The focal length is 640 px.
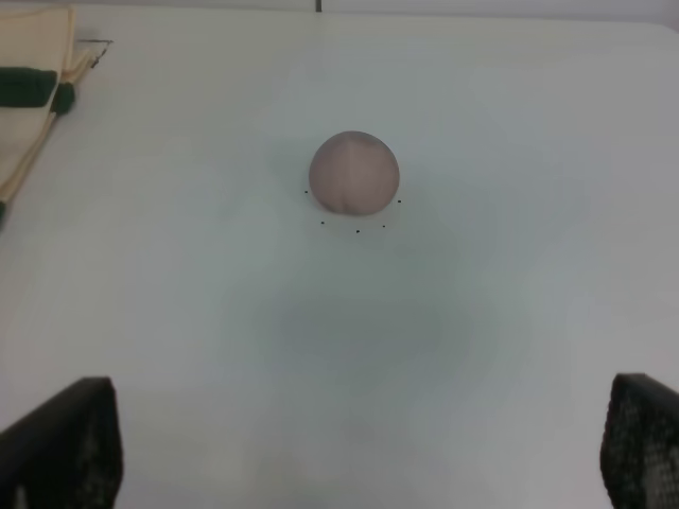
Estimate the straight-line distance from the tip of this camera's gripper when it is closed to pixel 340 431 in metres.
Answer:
0.274

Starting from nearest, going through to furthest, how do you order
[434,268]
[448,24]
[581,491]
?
[581,491]
[434,268]
[448,24]

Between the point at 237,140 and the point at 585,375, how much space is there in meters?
0.349

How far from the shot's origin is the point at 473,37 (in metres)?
0.678

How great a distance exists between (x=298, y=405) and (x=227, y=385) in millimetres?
48

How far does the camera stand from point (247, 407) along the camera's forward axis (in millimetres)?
396

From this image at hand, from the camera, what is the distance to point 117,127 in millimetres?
593

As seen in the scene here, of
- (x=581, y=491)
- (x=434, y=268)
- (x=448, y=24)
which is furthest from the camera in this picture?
(x=448, y=24)

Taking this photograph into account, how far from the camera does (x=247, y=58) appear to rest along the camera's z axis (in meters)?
0.665

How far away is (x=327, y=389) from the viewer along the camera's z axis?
1.323 ft

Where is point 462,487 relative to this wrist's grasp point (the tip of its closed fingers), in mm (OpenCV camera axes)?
(65, 97, 240)

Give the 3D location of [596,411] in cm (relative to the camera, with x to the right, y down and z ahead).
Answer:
(15.7, 9.3, 38.9)

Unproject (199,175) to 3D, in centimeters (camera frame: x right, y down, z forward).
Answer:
(-11.7, -7.1, 54.5)

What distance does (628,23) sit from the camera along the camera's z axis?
685 mm

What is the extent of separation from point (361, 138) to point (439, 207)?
86 mm

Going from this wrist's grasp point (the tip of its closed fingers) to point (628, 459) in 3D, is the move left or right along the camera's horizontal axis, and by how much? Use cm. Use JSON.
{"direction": "right", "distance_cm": 4.6}

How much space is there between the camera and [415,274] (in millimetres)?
466

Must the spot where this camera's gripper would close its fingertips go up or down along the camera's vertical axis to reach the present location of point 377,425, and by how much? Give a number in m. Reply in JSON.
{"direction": "down", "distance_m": 0.070}

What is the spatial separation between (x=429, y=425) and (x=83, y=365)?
22.5 centimetres

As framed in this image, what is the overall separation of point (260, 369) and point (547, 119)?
35.3 centimetres

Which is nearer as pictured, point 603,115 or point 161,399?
point 161,399

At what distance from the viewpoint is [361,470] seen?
368 millimetres

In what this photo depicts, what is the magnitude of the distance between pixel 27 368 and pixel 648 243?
0.443 m

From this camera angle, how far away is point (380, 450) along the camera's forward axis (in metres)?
0.375

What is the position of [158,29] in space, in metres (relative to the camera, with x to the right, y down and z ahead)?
(-0.197, -0.253, 0.712)

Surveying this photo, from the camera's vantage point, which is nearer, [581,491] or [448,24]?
[581,491]

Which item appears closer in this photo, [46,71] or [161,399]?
[161,399]
